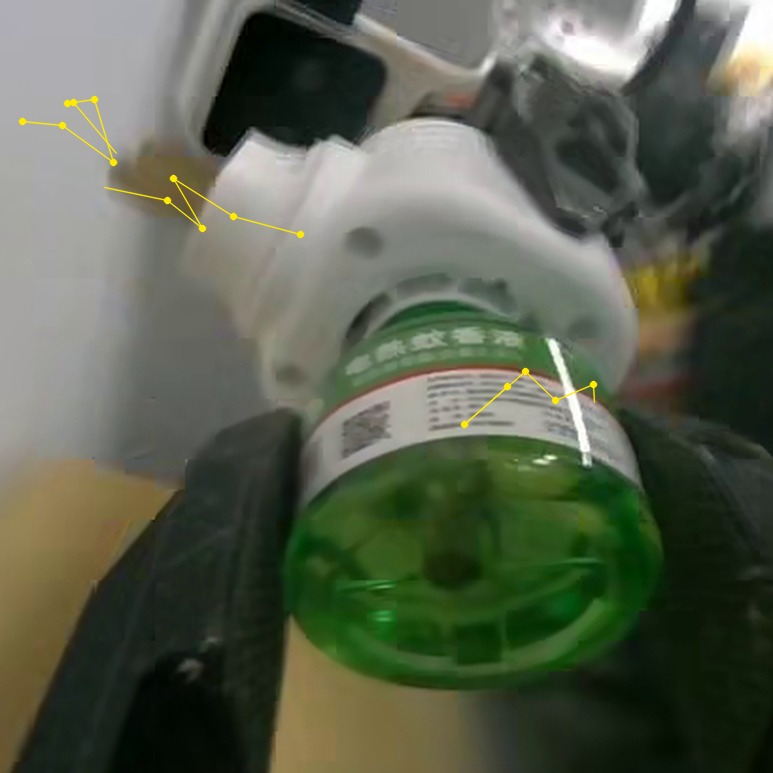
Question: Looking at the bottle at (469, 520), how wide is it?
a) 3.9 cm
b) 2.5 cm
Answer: a

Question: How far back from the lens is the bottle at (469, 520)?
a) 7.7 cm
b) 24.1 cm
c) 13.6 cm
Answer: a

